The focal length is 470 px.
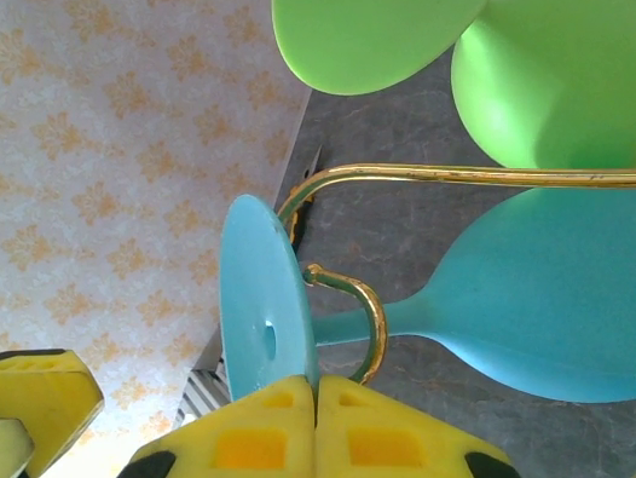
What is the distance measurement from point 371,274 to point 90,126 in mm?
384

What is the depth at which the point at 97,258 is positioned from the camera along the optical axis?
0.630 meters

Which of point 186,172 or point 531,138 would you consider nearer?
point 531,138

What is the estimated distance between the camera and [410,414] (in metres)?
0.075

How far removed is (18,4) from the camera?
484mm

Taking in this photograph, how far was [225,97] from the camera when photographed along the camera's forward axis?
66.7cm

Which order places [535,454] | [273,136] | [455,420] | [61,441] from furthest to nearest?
[273,136] → [455,420] → [535,454] → [61,441]

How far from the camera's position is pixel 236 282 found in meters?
0.152

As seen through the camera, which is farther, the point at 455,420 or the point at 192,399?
the point at 192,399

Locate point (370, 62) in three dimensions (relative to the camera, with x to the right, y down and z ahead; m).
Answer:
(0.012, -0.041, 0.107)

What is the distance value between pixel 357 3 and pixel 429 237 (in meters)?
0.398

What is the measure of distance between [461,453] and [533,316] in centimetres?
7.7

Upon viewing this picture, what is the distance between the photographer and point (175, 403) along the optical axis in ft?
2.617

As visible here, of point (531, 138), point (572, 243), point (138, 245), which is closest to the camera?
point (572, 243)

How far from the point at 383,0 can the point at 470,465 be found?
9.6 cm

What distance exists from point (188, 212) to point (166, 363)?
0.253m

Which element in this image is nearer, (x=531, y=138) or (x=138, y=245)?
(x=531, y=138)

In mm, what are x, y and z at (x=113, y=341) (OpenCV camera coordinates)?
(-297, 149, 688)

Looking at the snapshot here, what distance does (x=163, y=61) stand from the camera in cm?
59.7

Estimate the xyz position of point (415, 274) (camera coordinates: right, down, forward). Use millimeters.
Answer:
(103, 37, 501)

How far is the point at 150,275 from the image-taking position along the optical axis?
68.9 centimetres

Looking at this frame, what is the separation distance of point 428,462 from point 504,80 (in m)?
0.132

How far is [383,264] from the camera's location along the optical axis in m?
0.532
